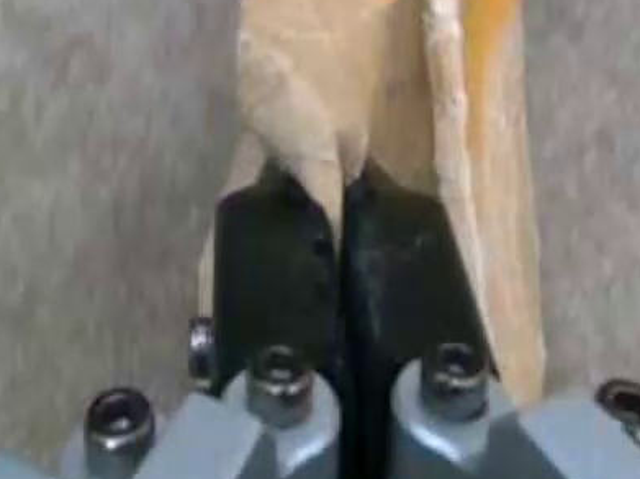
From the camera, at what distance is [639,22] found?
0.261 meters

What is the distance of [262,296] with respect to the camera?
0.355 ft

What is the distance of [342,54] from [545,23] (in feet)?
0.452

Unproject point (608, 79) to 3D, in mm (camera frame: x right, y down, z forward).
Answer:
(86, -37, 247)

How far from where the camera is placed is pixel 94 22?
21.1 centimetres

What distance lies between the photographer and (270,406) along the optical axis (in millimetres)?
92

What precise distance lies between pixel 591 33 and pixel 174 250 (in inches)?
5.70

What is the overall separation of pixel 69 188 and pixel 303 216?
91mm

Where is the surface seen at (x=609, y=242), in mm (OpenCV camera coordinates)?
(76, 0, 221)

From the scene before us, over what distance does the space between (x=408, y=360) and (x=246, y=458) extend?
2.8 cm

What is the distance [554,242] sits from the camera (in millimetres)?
217

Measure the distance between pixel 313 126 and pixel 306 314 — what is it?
30 mm

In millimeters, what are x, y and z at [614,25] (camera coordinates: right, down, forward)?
(92, -51, 258)

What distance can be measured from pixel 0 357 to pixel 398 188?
9.5 centimetres

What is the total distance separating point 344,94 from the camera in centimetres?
13.2

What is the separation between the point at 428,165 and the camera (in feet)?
0.468

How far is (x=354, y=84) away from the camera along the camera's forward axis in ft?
0.436

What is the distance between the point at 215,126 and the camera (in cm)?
20.6
